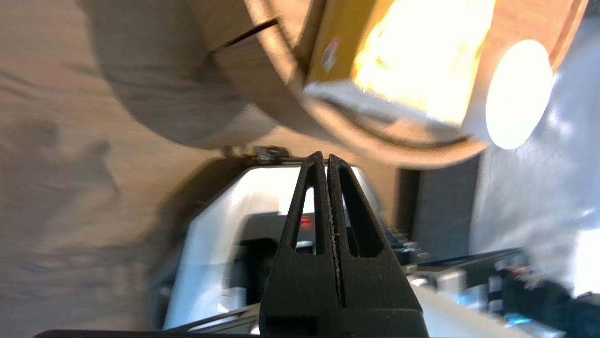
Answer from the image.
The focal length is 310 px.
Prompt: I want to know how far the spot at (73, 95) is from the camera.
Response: 0.627 m

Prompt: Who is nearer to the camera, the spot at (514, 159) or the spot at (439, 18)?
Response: the spot at (439, 18)

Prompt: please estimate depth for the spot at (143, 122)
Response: 0.710 m

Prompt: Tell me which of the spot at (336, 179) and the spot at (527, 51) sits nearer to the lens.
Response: the spot at (336, 179)

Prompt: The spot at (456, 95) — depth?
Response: 0.198 m

